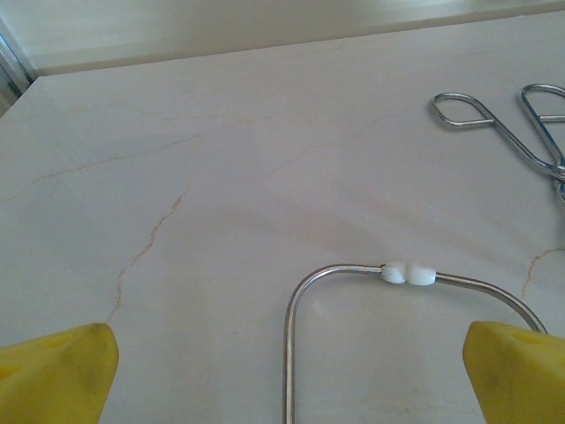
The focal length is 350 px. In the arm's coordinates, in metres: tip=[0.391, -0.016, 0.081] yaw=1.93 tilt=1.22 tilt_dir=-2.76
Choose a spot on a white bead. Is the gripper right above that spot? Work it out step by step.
White bead: at (410, 274)
Spot straight below the gripper: (303, 410)
Gap right in the image: about 0.055 m
Gap up in the image: about 0.055 m
Image right, in the arm's axes = (cos(yaw), sin(yaw)) = (cos(1.93), sin(1.93)) = (-0.352, 0.936)
Image up, in the arm's axes = (-sin(yaw), cos(yaw)) = (-0.936, -0.352)
Move = gap right * image right + gap up * image up = 0.055 * (-0.352, 0.936) + 0.055 * (-0.936, -0.352) = (-0.071, 0.032) m
Target = tip + move = (0.391, -0.016) + (-0.071, 0.032) = (0.320, 0.016) m
Distance to move = sqrt((-0.071)^2 + 0.032^2) = 0.078 m
Lined up (within 0.02 m)? 0.078 >= 0.02, so no
